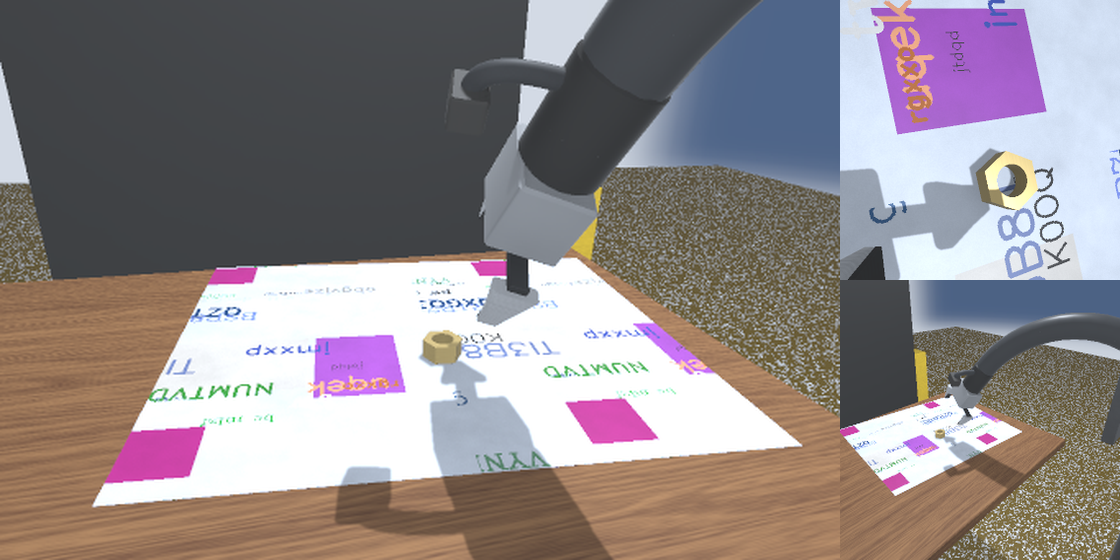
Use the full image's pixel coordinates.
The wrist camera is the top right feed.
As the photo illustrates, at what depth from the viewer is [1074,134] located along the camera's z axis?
0.844 ft

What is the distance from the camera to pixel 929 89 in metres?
0.227

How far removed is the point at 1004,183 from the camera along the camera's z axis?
0.768ft

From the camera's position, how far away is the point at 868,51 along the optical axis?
218mm

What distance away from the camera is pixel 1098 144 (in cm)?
26.3

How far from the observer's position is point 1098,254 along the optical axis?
9.85 inches

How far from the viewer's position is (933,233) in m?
0.215

